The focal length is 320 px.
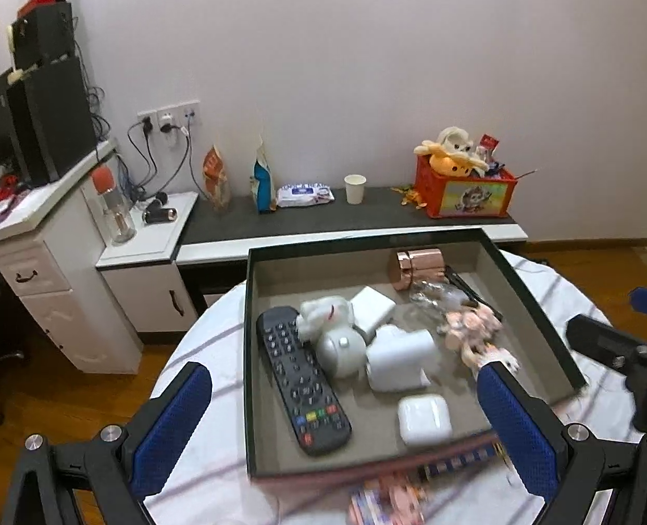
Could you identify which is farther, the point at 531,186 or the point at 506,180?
the point at 531,186

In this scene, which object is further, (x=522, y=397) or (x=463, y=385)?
(x=463, y=385)

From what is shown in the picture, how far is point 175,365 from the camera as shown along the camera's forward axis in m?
0.296

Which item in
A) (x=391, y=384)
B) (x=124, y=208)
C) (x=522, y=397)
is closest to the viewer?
(x=522, y=397)

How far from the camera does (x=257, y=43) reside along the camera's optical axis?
33.52 inches

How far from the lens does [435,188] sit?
99.4 cm

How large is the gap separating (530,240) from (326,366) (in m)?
1.666

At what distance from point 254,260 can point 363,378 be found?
6.66 inches

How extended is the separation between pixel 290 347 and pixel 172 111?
1.032m

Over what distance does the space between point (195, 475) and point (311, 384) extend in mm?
132

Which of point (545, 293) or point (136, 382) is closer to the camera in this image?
point (545, 293)

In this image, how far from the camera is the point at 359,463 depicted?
17.6 centimetres

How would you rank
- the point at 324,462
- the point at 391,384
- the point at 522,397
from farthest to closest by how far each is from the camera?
1. the point at 391,384
2. the point at 324,462
3. the point at 522,397

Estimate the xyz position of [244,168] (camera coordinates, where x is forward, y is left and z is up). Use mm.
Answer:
(1134, 295, 350)

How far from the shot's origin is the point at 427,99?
1014 millimetres

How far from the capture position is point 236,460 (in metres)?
0.222

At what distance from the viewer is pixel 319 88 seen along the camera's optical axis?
974 millimetres

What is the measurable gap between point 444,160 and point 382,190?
0.323 meters

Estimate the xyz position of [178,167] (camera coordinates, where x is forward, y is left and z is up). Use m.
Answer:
(1.087, 0.549, 0.360)

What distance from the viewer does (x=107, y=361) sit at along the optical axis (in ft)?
3.203

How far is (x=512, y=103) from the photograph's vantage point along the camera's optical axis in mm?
1009

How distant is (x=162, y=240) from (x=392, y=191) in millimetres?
837

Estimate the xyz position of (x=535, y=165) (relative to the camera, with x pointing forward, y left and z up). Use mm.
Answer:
(1192, -965, 456)
